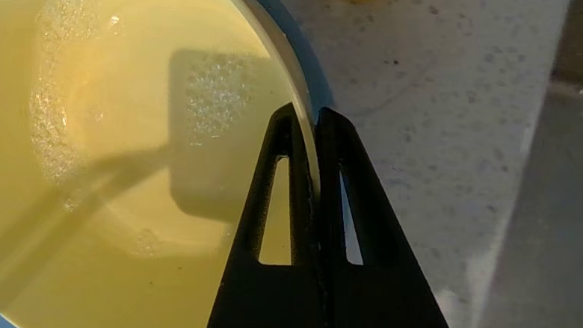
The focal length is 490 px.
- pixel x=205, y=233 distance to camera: 6.9 inches
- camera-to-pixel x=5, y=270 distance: 6.1 inches
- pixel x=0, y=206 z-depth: 6.4 inches
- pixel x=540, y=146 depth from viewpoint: 7.7 inches
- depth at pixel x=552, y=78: 7.6 inches
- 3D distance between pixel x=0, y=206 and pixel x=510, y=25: 7.8 inches
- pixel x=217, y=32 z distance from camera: 6.3 inches
